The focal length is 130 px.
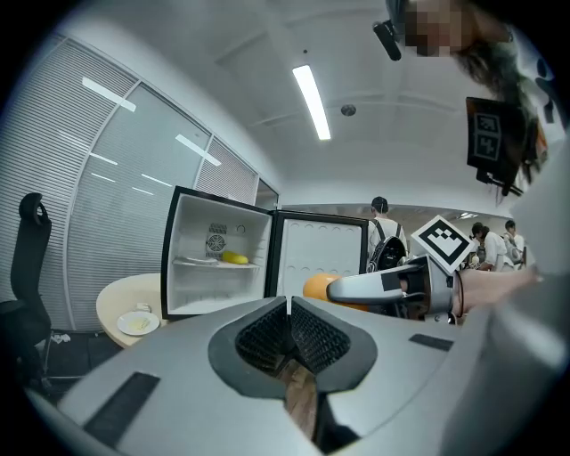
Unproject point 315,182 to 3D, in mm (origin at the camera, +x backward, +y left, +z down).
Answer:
(-2850, -662, -1029)

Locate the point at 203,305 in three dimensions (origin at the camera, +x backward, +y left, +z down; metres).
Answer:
(-0.434, 0.321, 0.303)

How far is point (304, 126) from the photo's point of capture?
2273 millimetres

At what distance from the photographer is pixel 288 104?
186.3 cm

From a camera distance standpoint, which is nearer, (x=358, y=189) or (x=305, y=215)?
(x=305, y=215)

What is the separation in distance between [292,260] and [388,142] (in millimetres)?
3441

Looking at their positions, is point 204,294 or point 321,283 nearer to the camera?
point 321,283

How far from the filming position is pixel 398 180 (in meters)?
2.153

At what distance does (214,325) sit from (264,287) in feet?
1.723

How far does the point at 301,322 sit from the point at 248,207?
49.3 centimetres

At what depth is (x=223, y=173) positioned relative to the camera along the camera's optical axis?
5.512 ft

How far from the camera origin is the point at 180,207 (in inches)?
15.47

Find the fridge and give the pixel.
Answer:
(218,259)

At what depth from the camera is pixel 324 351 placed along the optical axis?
0.211 feet

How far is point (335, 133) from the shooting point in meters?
2.355

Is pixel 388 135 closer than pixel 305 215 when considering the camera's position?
No

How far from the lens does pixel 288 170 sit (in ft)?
10.348

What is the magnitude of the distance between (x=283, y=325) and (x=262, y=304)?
28 millimetres
